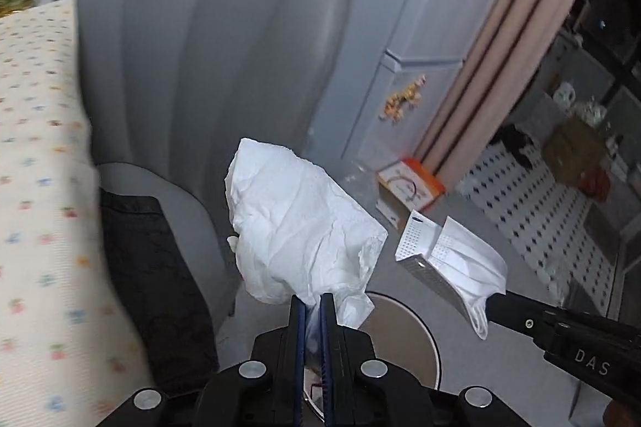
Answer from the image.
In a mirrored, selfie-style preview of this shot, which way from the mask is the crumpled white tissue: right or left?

right

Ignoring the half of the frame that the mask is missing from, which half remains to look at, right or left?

right

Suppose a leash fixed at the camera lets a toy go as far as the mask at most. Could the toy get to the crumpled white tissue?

yes

